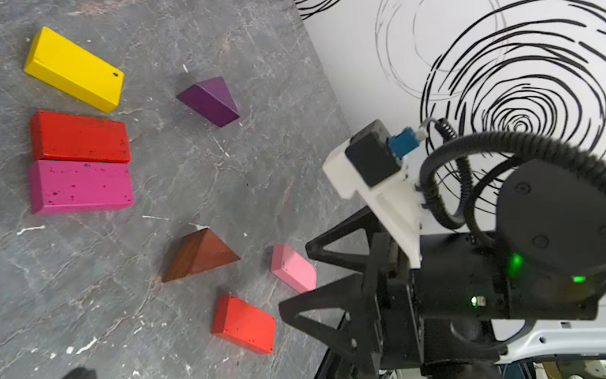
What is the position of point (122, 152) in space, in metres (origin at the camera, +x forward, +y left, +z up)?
(0.269, 0.131, 0.026)

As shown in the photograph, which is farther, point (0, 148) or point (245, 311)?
point (245, 311)

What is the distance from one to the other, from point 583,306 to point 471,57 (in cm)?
48.3

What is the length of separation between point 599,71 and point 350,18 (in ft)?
1.233

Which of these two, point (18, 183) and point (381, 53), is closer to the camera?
point (18, 183)

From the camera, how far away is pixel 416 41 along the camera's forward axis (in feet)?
2.135

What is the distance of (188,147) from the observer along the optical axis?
0.344m

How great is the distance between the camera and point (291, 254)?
1.341ft

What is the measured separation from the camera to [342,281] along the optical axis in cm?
27.6

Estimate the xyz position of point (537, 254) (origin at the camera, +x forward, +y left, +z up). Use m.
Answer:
(0.196, -0.111, -0.028)

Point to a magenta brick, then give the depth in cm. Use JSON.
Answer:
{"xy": [81, 187], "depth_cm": 23.7}

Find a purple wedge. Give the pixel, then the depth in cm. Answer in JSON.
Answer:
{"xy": [211, 102], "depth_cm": 35.6}

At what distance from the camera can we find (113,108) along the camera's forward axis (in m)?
0.277

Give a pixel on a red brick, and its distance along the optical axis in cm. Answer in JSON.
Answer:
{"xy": [78, 138], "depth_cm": 24.4}

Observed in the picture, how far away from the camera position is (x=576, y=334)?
0.399 metres

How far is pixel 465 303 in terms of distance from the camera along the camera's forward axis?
0.888 feet

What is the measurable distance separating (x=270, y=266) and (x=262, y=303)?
3.8cm

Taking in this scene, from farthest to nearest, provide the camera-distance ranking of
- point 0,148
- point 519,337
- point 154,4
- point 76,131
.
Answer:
point 519,337, point 154,4, point 76,131, point 0,148

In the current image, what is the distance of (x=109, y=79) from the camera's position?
0.902 feet

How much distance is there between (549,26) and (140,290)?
2.079ft
